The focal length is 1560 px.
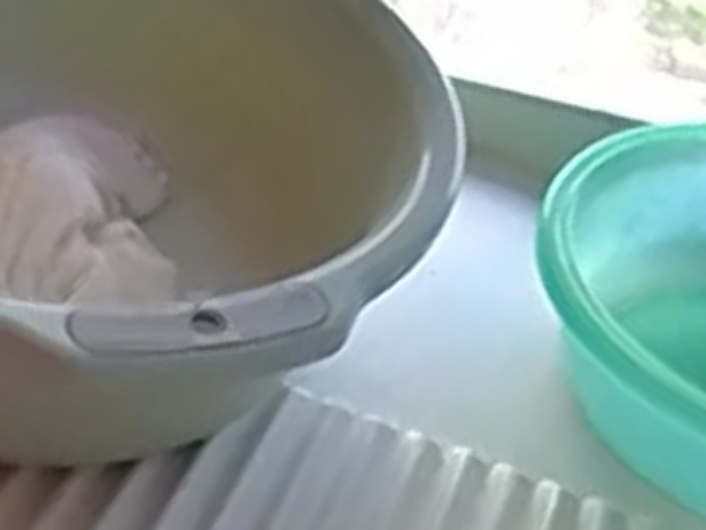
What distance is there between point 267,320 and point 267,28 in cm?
24.9

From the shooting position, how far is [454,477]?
632 millimetres

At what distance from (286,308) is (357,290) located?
34 millimetres

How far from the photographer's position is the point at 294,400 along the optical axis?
64.5 cm

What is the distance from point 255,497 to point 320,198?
0.502 ft

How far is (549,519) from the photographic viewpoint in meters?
0.621

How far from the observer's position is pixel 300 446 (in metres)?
0.633

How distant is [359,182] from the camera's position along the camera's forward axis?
688 mm

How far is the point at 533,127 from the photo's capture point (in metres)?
0.810

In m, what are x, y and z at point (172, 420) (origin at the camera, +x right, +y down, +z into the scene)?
(-0.070, 0.061, 0.608)

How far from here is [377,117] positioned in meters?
0.681

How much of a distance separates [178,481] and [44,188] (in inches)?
4.90

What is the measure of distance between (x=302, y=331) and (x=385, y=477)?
14.4 centimetres

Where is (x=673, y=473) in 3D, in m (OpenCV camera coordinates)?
(0.124, 0.081, 0.616)

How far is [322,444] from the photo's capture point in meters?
0.635

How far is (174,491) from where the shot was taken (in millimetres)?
596

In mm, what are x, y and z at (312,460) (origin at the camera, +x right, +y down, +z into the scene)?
(-16, 78, 628)

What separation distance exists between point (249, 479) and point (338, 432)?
0.046 metres
